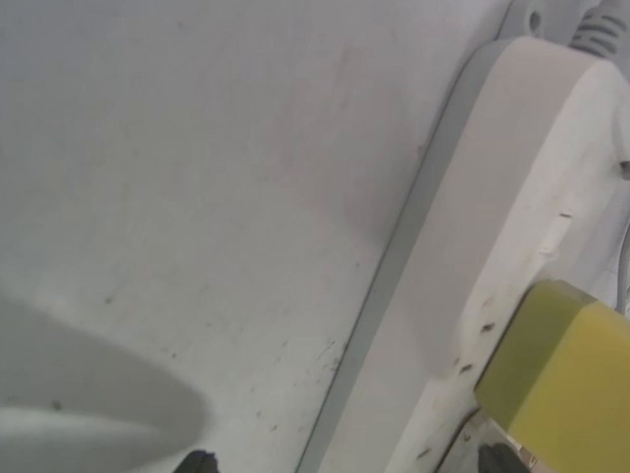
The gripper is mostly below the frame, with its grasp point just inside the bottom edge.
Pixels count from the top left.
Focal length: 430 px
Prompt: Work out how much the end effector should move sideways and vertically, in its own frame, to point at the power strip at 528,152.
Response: Right: 4.4 centimetres, up: 5.7 centimetres

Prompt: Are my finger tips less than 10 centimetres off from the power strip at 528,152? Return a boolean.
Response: True

